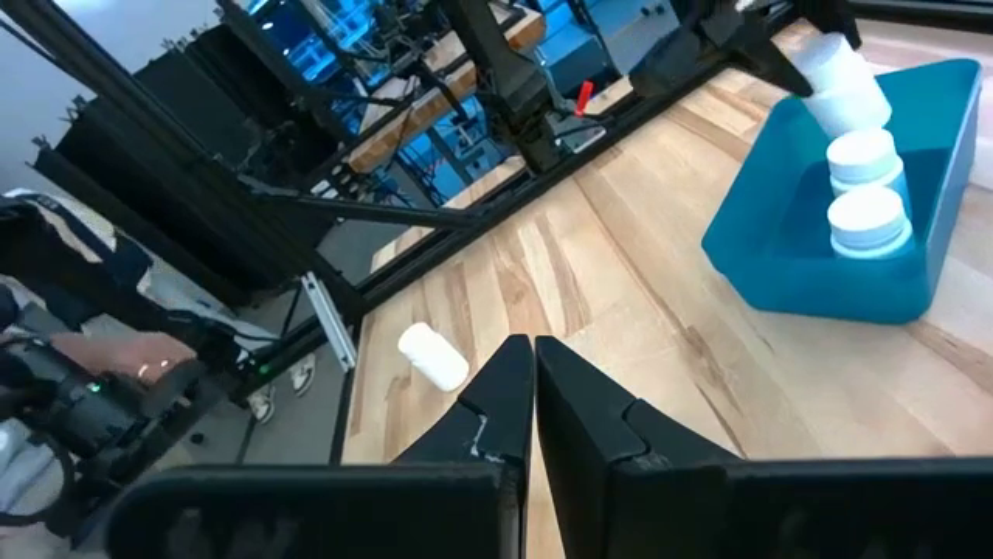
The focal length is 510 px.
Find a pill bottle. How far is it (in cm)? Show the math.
Pixel: (849, 107)
Edges: (812, 37), (859, 128)
Span in the image = sqrt((859 - 812)^2 + (128 - 37)^2) = 102 px
Actual span: about 7.0 cm
Depth = focal length * actual span / span in the image = 510 * 7.0 / 102 = 35.0 cm
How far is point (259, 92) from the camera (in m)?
3.564
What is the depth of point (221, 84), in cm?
349.8
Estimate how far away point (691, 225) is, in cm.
48.1
